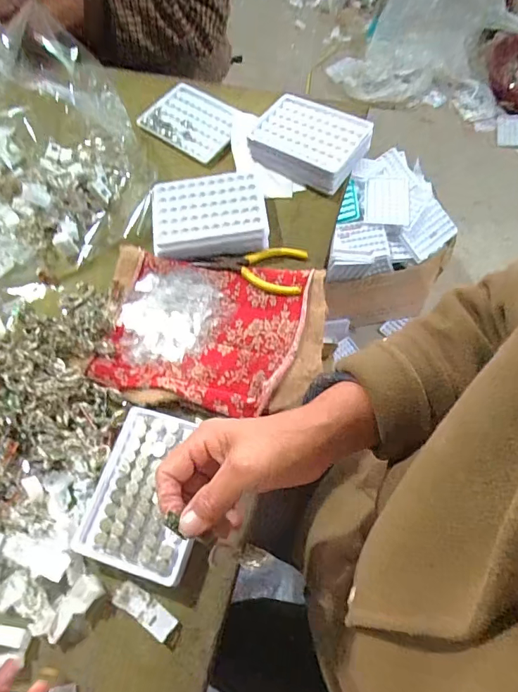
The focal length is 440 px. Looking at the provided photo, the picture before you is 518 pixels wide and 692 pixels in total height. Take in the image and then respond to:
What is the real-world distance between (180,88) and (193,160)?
0.428 ft

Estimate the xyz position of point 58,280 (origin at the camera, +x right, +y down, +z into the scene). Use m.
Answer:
(-0.233, -0.077, 0.510)

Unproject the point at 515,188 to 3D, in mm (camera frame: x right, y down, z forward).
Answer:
(849, -520, 1450)

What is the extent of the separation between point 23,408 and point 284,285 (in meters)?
0.286

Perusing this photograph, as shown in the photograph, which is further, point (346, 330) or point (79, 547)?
point (346, 330)

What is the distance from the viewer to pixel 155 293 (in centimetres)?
47.3

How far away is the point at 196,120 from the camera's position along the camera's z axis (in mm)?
587

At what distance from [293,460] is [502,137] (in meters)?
1.558

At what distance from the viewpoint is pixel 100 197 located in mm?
532

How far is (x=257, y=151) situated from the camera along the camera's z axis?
538 millimetres

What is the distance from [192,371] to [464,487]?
0.900 feet

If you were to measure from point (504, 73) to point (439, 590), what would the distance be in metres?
1.718

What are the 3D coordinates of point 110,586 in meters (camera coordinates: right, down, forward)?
(-0.130, 0.210, 0.383)

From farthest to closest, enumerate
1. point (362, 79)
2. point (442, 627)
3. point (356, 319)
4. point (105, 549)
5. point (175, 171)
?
point (362, 79) → point (356, 319) → point (175, 171) → point (105, 549) → point (442, 627)

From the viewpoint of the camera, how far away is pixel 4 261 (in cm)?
51.4

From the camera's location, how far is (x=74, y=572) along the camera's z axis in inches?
14.76

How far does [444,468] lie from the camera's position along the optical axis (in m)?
0.240

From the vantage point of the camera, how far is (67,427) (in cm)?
41.9

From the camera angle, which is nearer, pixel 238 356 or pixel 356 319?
pixel 238 356

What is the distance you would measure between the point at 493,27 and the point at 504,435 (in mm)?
1711

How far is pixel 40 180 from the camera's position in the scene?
52.5 centimetres

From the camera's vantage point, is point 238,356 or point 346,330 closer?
point 238,356

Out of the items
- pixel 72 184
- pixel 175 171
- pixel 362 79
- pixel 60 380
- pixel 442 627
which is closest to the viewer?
pixel 442 627
